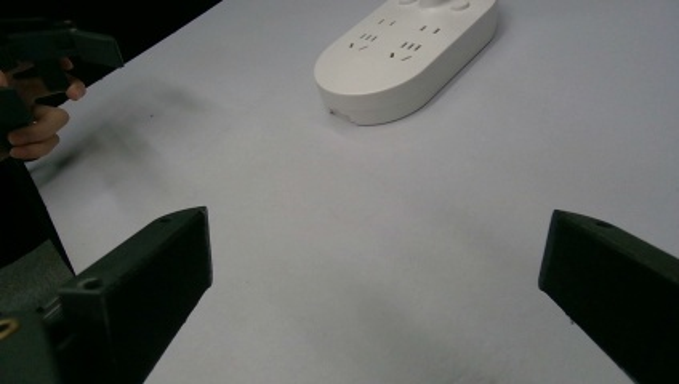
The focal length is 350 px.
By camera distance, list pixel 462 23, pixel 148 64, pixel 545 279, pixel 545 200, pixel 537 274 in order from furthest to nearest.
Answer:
1. pixel 148 64
2. pixel 462 23
3. pixel 545 200
4. pixel 537 274
5. pixel 545 279

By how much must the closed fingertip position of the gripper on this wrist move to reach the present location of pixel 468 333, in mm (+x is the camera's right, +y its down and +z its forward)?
(50, 58, 46)

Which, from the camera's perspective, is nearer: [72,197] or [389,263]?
[389,263]

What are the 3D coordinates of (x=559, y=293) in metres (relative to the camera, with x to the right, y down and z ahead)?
(0.055, 0.025, 0.086)

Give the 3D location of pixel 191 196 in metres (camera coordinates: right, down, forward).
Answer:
(-0.118, 0.003, 0.278)

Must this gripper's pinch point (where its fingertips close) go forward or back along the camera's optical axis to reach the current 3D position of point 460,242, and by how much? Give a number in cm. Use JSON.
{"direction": "forward", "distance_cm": 7.5}

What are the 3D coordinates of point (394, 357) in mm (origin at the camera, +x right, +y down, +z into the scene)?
(26, 77, 162)

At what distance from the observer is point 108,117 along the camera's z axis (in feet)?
1.34

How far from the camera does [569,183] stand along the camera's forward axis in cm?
18.9

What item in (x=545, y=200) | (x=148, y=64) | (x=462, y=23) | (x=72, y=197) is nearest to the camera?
(x=545, y=200)

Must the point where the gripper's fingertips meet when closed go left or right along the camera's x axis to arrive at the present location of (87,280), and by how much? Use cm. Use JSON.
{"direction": "left", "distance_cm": 5.2}

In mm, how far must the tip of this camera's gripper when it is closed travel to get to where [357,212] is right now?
108

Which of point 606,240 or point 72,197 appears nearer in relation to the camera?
point 606,240

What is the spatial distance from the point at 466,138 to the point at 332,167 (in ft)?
0.31

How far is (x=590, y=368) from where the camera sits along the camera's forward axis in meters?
0.14

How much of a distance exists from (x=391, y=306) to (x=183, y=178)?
210 millimetres

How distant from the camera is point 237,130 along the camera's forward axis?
0.32m

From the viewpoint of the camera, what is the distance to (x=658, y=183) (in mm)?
175

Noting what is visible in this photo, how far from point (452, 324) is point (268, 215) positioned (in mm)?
136

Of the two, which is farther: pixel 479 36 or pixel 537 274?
pixel 479 36

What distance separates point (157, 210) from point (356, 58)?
19.9 cm

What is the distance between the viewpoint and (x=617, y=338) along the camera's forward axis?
7.2 cm

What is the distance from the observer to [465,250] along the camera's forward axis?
0.601ft

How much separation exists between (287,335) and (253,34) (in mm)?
380

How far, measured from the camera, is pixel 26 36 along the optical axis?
279 millimetres

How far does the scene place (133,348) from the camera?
6.3cm
